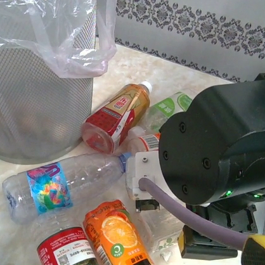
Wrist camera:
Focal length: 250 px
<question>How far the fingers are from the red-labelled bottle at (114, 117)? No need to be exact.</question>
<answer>Approx. 34 cm</answer>
